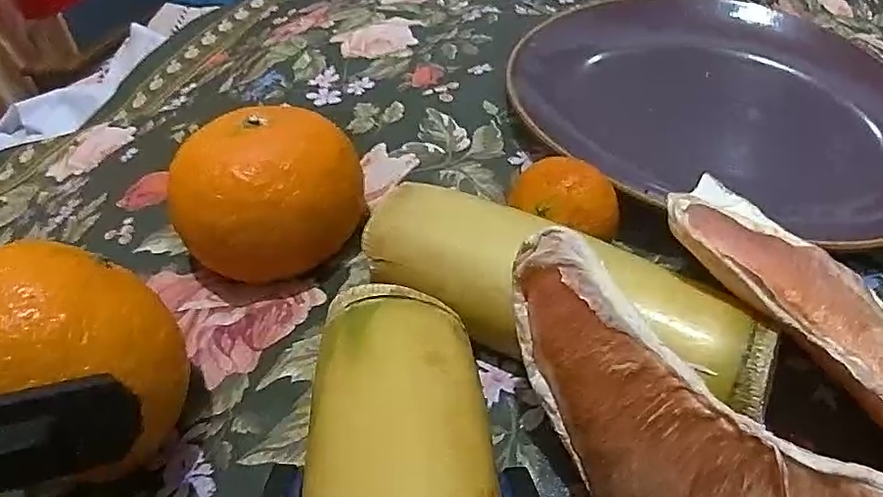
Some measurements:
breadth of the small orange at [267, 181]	6.0cm
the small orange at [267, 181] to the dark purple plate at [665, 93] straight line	17.1cm
